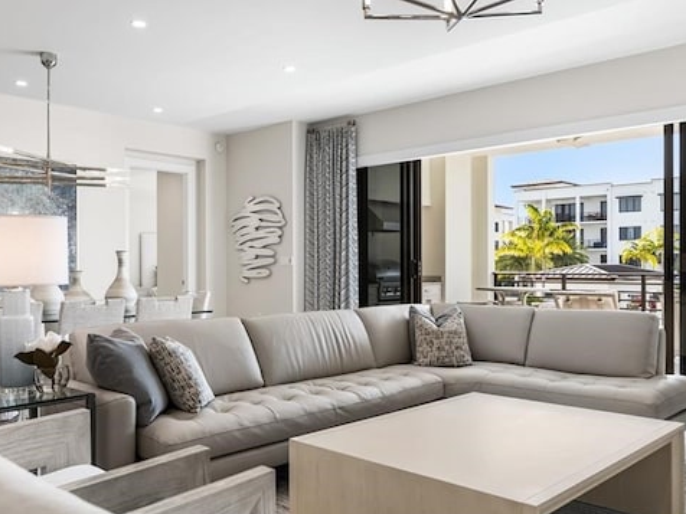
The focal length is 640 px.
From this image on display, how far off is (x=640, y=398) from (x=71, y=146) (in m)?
5.53

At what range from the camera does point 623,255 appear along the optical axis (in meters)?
10.5

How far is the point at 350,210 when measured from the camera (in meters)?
6.92

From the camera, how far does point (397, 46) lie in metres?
4.63

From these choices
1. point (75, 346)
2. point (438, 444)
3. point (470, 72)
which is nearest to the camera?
point (438, 444)

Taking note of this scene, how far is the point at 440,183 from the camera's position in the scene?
8754 mm

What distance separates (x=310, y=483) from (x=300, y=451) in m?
0.12

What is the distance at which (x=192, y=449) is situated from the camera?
182cm

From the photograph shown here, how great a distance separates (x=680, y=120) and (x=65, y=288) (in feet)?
18.7

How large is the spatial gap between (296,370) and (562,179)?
326 inches

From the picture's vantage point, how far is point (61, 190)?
6199 millimetres

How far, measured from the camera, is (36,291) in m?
4.32

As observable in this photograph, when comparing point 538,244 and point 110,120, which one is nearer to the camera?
point 110,120

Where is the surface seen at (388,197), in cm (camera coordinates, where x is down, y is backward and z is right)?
(-68, -736, 52)

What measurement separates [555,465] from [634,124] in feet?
12.5

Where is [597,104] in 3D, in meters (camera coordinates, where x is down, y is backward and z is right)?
(-1.26, -5.33, 2.09)

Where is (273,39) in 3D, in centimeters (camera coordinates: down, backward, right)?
(-151, -445, -49)

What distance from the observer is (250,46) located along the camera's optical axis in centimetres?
460

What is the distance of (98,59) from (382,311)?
2873mm

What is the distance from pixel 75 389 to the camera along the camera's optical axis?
2739mm

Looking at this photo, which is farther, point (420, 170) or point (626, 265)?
point (626, 265)

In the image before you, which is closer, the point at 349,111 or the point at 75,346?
the point at 75,346

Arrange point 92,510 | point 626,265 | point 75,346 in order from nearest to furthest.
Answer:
point 92,510 → point 75,346 → point 626,265
